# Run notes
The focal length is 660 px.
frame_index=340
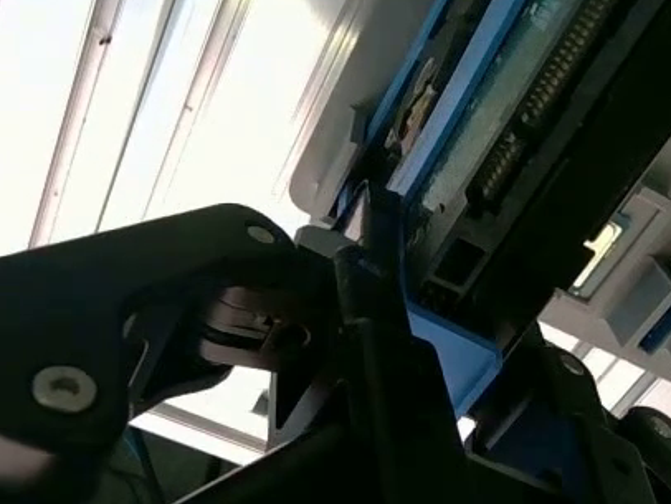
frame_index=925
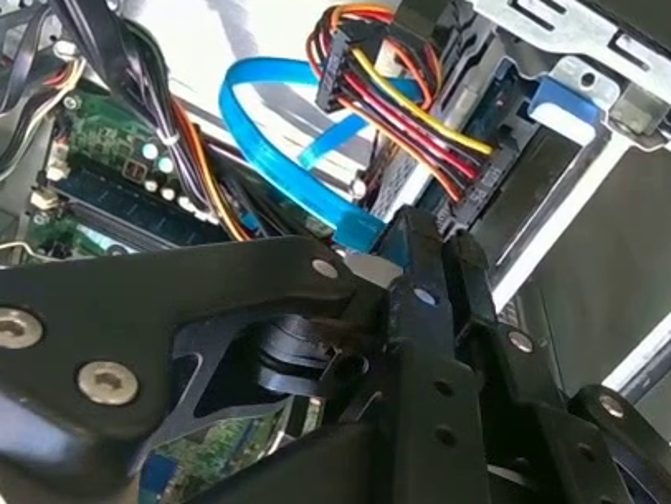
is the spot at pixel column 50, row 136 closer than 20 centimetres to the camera No
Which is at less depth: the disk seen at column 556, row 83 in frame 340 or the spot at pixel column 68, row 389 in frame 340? The spot at pixel column 68, row 389 in frame 340
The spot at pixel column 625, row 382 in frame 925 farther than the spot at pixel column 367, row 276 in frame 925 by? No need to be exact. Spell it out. Five centimetres
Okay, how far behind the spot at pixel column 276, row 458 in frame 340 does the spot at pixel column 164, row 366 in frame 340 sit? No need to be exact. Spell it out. Three centimetres
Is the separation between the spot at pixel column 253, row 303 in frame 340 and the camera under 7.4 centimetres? No
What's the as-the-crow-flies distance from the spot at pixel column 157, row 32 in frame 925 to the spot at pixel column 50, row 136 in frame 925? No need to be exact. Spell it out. Eight centimetres
